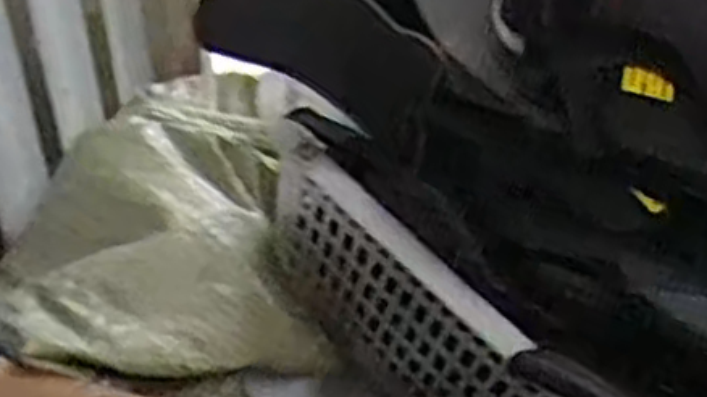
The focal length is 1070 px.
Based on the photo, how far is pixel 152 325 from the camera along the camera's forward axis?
67.7 cm

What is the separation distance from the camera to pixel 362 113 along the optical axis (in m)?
0.647

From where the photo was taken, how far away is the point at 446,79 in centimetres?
61.2

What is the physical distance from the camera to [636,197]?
634mm

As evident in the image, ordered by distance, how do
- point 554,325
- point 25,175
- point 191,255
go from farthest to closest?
point 25,175
point 191,255
point 554,325

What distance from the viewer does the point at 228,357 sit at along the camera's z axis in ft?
2.194

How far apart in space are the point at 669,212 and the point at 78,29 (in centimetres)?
57.0

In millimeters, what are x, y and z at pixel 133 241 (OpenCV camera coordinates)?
(-147, 29, 716)

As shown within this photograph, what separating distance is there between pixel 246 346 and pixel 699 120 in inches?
12.20

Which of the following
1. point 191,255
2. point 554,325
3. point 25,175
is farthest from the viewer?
point 25,175

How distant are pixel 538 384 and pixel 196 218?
258 millimetres

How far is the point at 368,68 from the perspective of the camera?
2.043ft

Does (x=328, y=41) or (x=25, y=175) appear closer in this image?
(x=328, y=41)

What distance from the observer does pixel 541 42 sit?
0.648m

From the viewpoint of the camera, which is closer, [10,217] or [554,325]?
[554,325]

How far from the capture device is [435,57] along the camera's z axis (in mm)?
602

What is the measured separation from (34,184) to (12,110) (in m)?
0.070

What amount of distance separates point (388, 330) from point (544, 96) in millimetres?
193

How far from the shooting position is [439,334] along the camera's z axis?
26.01 inches

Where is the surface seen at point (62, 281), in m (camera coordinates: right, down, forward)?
(-0.190, 0.054, 0.698)

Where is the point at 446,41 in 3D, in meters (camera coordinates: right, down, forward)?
(0.054, -0.092, 0.620)

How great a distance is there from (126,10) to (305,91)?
430 millimetres

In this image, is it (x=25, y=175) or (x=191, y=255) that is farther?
(x=25, y=175)
